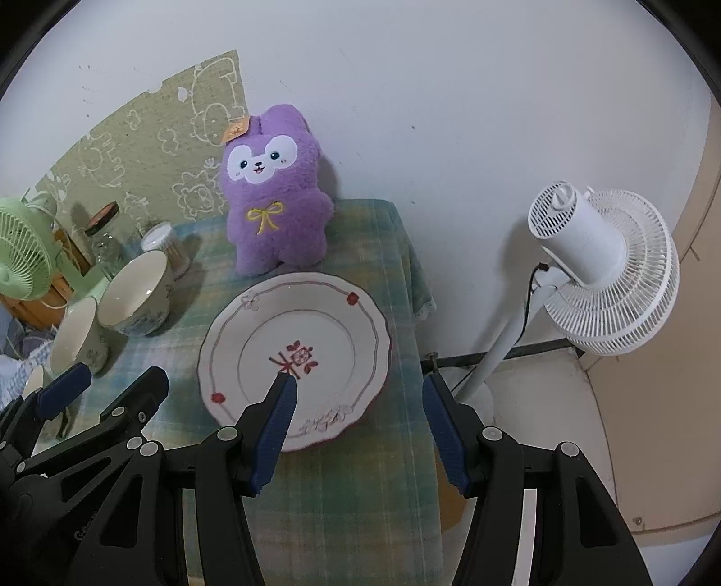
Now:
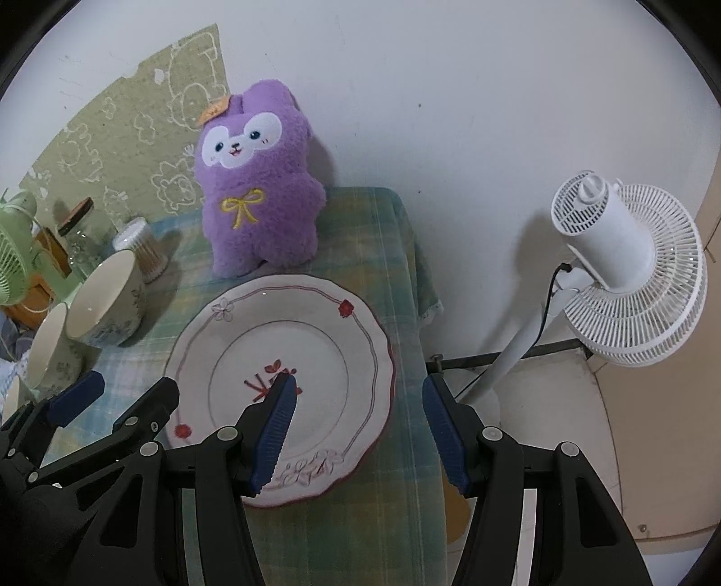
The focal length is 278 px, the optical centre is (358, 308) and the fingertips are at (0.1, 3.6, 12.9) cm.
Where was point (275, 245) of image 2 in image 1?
[292, 249]
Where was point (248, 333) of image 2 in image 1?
[272, 320]
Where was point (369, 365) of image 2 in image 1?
[372, 341]
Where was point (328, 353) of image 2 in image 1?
[338, 333]
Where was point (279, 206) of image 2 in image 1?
[296, 216]
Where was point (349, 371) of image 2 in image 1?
[355, 346]
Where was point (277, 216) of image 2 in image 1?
[294, 224]
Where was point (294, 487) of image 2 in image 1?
[314, 433]
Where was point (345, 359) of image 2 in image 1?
[352, 338]
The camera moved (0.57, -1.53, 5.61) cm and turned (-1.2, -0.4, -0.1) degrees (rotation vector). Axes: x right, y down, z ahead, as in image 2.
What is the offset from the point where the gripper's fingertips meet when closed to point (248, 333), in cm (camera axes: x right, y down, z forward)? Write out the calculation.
Match in image 1: (272, 320)
Lens distortion: too large to triangulate
Depth by eye: about 22.4 cm
Right of the camera: about -9.4 cm
Down from the camera: about 2.2 cm
From the fingertips = (right, down, depth) - fingertips = (-9.4, 2.2, 22.4) - (0.1, 3.6, 12.9) = (-9.5, -1.4, 9.5) cm
Would closing now pinch that exact spot? no
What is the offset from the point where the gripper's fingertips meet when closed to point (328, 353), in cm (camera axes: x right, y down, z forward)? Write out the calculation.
Match in image 1: (338, 333)
Lens distortion: small
With the camera's turn undone = (338, 333) rotated by (1.2, 0.4, 0.1) degrees = (340, 327)
Shift in y = 327 - 353 = -26 px
Pixels from centre = 327 - 308 = 19 px
Depth = (focal length * move down - pixels from centre * move ahead) / shift = (278 * (-1.53) - 19 * 5.61) / (-26) = (-425.34 - 106.59) / (-26) = -531.93 / (-26) = 20.5 cm
Right of the camera = (x - centre x) * depth / focal length = (328 - 358) * 20.5 / 278 = -2.2 cm
Down from the camera = (y - centre y) * depth / focal length = (353 - 308) * 20.5 / 278 = 3.3 cm
From the fingertips = (right, down, depth) - fingertips = (-2.2, 3.3, 20.5) - (0.1, 3.6, 12.9) = (-2.3, -0.3, 7.6) cm
Would closing now pinch that exact spot? no
